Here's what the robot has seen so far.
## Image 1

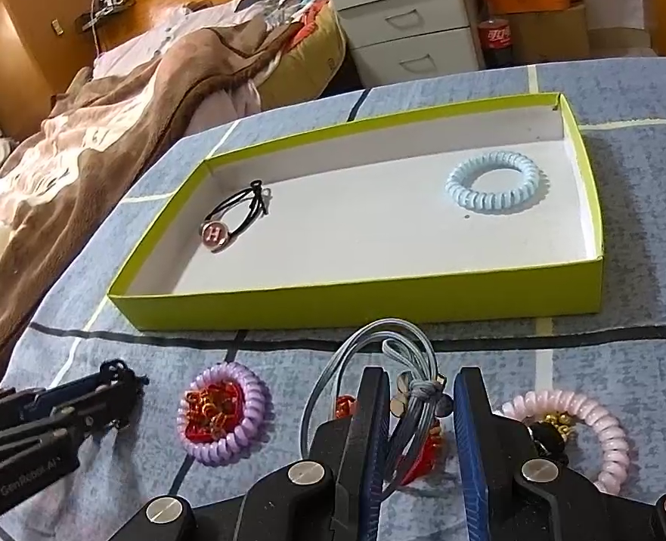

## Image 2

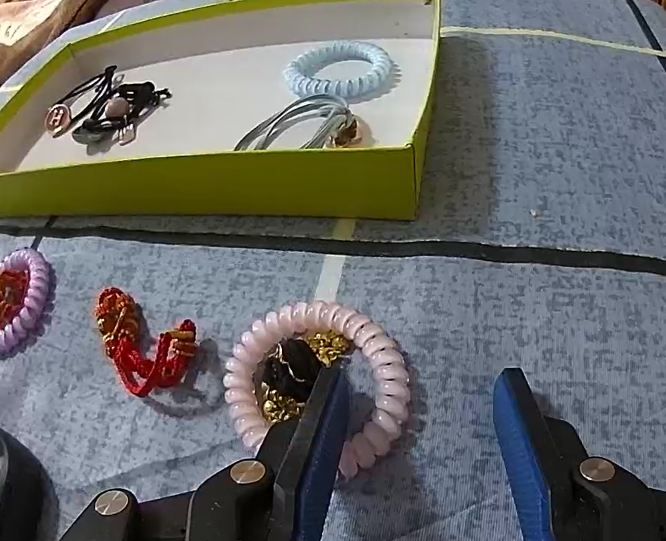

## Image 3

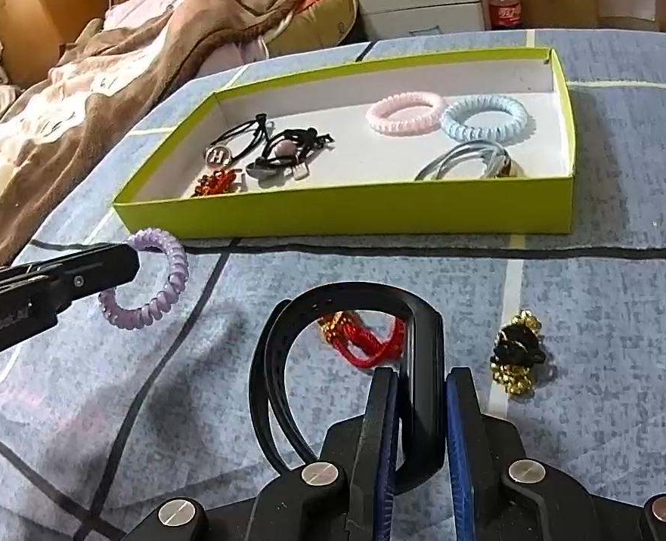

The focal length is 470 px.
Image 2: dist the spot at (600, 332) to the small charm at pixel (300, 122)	15.0 cm
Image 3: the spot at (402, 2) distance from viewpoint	121.6 cm
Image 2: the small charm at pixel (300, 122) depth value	20.0 cm
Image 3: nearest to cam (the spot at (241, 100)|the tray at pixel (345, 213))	the tray at pixel (345, 213)
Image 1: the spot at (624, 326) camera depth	16.0 cm
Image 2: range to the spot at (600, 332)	11.8 cm
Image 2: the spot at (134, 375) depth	14.2 cm
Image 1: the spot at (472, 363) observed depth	17.9 cm
